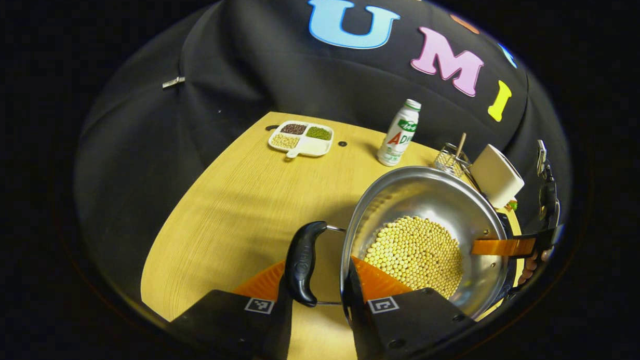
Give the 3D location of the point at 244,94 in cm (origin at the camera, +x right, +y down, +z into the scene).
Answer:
(-29.9, -38.4, 52.9)

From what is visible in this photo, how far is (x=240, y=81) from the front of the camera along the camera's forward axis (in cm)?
48.1

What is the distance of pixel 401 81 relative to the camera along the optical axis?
47.4 centimetres

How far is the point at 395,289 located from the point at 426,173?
0.581ft

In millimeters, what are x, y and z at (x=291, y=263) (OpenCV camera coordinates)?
(-18, 59, 92)

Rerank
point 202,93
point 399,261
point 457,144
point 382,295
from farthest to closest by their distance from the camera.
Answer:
point 457,144 > point 202,93 > point 399,261 > point 382,295

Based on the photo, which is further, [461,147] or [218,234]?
[461,147]

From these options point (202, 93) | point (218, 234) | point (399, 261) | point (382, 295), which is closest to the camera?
point (382, 295)

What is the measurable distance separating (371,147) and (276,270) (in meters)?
0.464

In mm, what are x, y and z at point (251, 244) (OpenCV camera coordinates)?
(-102, 110, 216)

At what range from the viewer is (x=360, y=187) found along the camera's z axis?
0.344 m

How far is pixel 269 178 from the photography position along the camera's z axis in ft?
1.064

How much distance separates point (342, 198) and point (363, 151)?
0.210 metres

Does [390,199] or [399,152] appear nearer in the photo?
[390,199]

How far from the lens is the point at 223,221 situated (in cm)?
23.5

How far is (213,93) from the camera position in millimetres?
481

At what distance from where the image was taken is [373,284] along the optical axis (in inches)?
3.19

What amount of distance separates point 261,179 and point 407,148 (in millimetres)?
486

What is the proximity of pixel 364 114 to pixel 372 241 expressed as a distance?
1.929 feet

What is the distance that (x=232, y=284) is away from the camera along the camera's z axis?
0.162 meters

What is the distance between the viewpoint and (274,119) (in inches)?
21.16

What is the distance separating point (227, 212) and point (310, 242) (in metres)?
0.210

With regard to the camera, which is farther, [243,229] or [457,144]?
[457,144]
